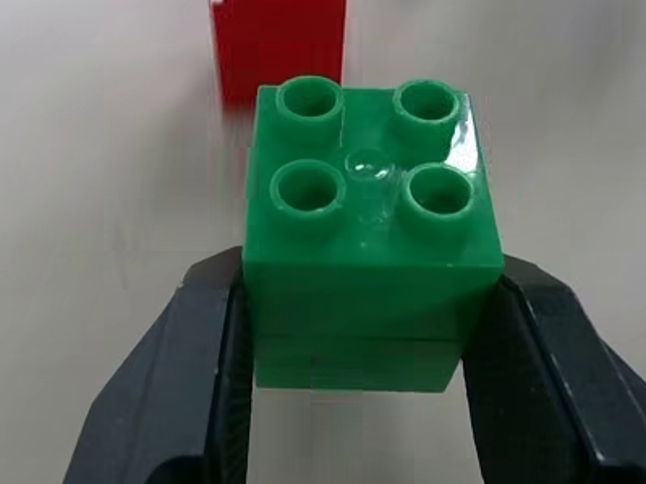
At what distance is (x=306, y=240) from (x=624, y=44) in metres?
0.168

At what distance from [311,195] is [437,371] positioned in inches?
1.31

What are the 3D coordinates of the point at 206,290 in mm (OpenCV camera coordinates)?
(-15, 6, 80)

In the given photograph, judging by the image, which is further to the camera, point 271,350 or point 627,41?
point 627,41

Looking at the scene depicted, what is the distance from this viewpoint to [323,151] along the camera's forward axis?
0.092 meters

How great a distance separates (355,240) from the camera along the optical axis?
0.269 ft

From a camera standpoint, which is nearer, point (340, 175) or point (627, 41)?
point (340, 175)

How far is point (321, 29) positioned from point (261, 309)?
9.6 cm

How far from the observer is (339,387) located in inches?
3.84

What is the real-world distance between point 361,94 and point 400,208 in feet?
0.083

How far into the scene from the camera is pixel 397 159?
0.091m

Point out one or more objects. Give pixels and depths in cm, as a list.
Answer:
- green cube (373, 217): 8.4 cm

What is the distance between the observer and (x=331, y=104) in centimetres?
9.4

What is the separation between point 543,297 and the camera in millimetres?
79

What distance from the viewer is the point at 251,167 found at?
90mm

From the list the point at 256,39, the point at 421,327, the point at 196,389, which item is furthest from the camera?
the point at 256,39

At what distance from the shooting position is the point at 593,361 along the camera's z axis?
6.8 cm

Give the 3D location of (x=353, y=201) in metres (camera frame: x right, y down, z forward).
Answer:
(0.004, -0.005, 0.086)
